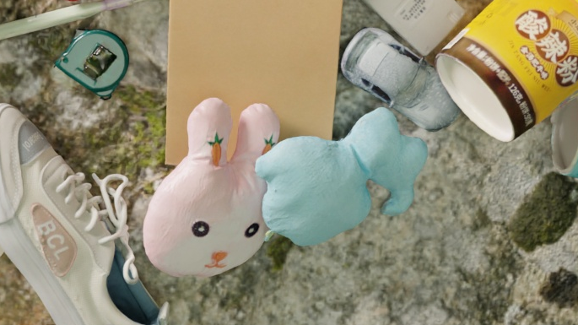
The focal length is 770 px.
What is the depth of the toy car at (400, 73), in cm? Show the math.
Edges: (347, 44), (458, 116)
True size: about 11.7 cm
Size in the image = sqrt((458 - 347)^2 + (116 - 44)^2) = 132 px
Depth = focal length * true size / size in the image = 770 * 11.7 / 132 = 68.2 cm
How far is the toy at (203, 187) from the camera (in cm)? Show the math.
Edges: (208, 98), (208, 277)
True size: about 15.3 cm
Size in the image = 277 - 98 = 179 px
Depth = focal length * true size / size in the image = 770 * 15.3 / 179 = 65.8 cm
